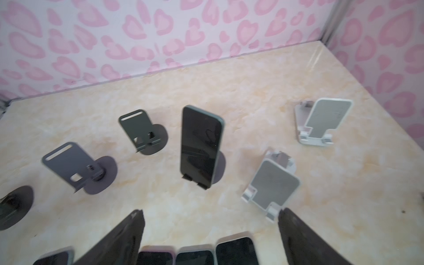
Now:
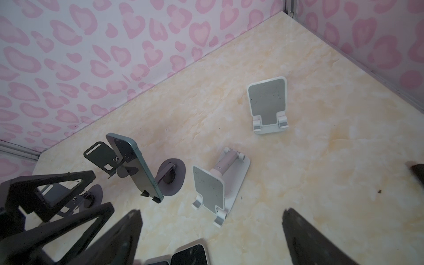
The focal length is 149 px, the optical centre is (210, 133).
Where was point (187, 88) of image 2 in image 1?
[224, 81]
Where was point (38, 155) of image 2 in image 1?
[5, 102]
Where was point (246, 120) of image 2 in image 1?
[289, 128]
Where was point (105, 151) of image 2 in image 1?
[142, 121]
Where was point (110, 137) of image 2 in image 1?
[190, 110]
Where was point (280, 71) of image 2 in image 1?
[320, 93]
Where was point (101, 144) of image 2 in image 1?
[142, 112]
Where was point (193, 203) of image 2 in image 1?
[243, 196]
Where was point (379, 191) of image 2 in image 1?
[403, 212]
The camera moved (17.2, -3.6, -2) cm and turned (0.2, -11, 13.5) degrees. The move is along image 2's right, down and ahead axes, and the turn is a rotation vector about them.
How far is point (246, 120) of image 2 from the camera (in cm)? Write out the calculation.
Match in image 1: (289, 128)
Lens distortion: small
With the camera's turn undone = (289, 128) rotated by (-0.2, 11, -13.5) degrees = (326, 103)
Disparity in x = 326 - 246 = 80 px
Pixels from centre = 326 - 210 = 116 px
Depth = (focal length * move right - pixels from centre * move ahead) / disparity = (149 * 17.2 - 116 * (-2)) / 80 = (2562.8 - (-232)) / 80 = 2794.8 / 80 = 34.9 cm
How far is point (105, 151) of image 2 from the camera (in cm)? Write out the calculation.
Match in image 1: (142, 121)
Lens distortion: small
With the camera's turn undone = (142, 121) rotated by (-0.2, 11, -13.5) degrees = (173, 134)
Disparity in x = 173 - 105 = 68 px
Pixels from centre = 173 - 210 = -37 px
Depth = (focal length * move right - pixels from centre * move ahead) / disparity = (149 * 17.2 - (-37) * (-2)) / 68 = (2562.8 - 74) / 68 = 2488.8 / 68 = 36.6 cm
